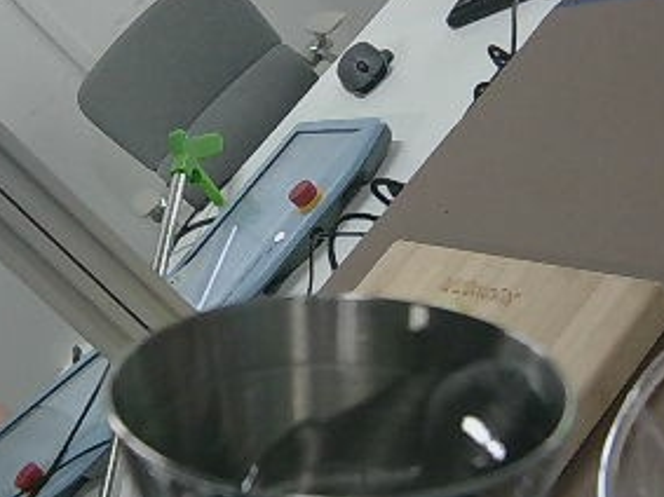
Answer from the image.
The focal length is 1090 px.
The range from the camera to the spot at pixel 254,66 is 238 cm.
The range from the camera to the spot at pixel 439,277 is 64 cm.
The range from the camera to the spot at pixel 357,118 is 120 cm.
